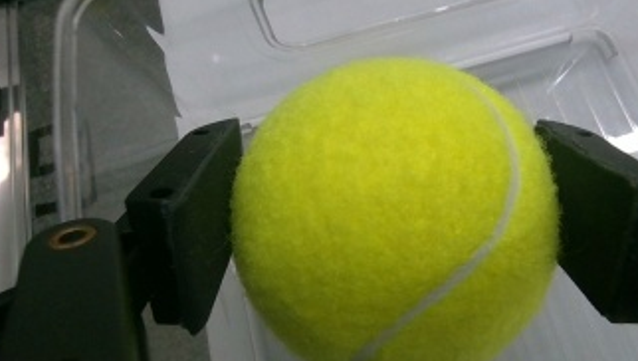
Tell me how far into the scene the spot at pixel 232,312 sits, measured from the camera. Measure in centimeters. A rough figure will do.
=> Approximately 15 cm.
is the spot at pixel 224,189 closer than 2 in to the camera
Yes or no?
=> no
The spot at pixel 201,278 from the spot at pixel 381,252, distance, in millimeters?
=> Just about 36 mm.
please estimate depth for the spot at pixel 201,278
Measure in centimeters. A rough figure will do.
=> The spot at pixel 201,278 sits about 9 cm away.
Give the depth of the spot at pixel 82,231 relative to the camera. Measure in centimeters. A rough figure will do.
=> It's 8 cm away.
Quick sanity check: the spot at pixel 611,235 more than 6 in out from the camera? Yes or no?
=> no
